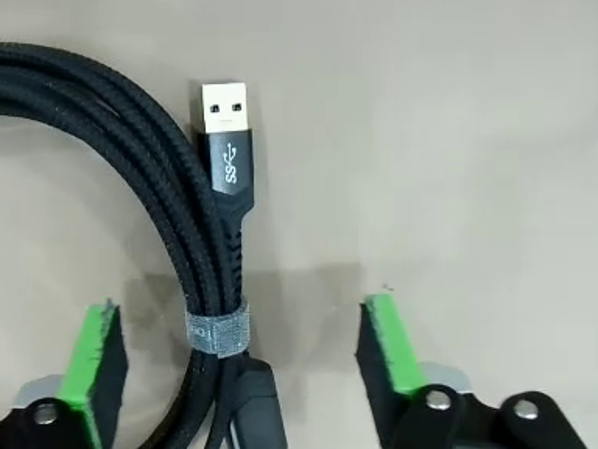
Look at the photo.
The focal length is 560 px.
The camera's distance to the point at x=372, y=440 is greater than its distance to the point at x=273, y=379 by 1 inch.
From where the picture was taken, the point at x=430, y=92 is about 6 inches away.
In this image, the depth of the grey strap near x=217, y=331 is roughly 6 inches.
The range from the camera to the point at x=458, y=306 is 7 inches.
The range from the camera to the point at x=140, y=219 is 6 inches.
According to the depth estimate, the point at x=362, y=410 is 7 inches from the camera.
